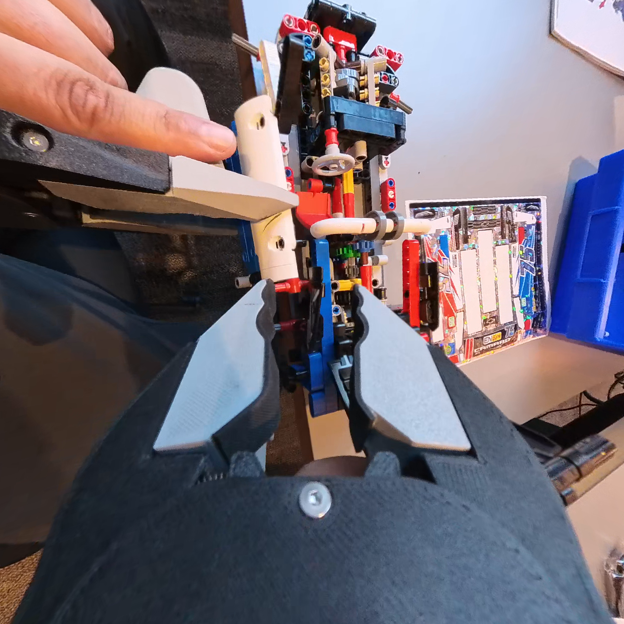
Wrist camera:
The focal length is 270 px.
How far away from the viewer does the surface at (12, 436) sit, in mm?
about 212mm

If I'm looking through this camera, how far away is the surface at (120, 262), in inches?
about 14.8in

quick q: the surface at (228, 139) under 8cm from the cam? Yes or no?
no

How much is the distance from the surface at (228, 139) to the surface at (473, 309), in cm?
about 26.3cm

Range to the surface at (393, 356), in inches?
about 3.5in

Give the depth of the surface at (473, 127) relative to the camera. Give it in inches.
about 10.1in

